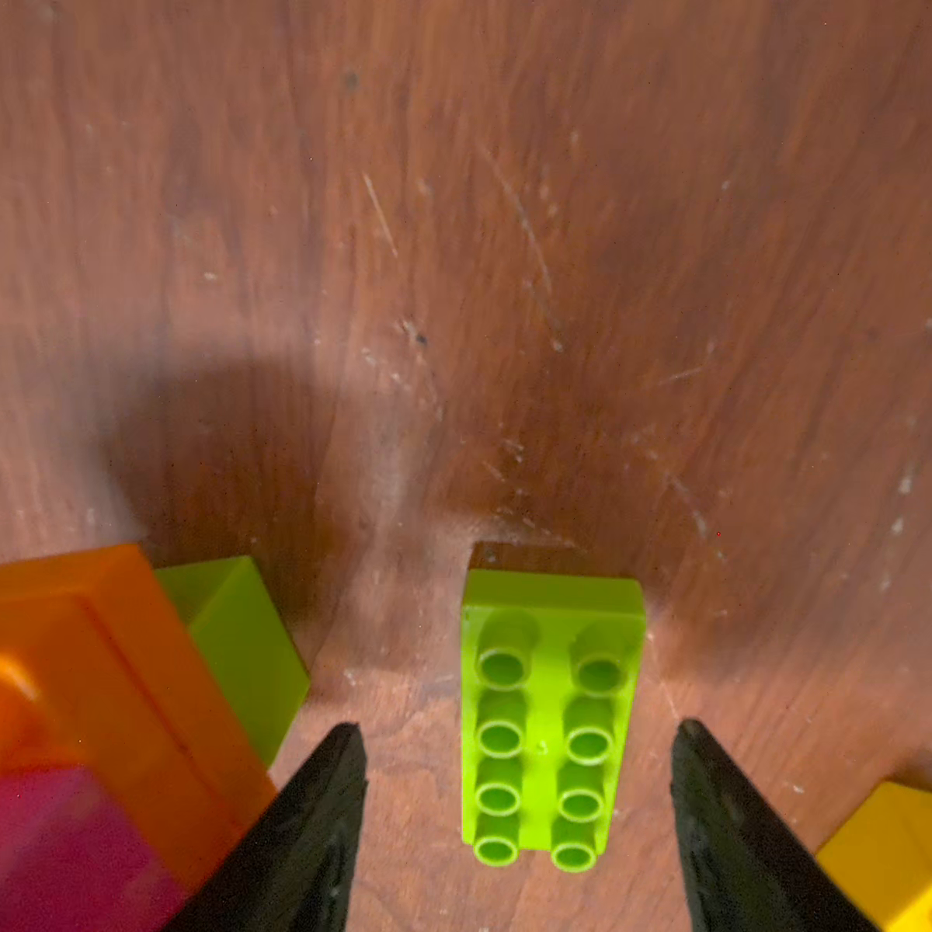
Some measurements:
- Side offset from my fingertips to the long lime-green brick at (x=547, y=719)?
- Right: 0.4cm.
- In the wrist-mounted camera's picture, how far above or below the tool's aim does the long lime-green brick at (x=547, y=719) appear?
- Up: 0.5cm.
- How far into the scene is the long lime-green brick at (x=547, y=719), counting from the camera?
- 9.6cm.
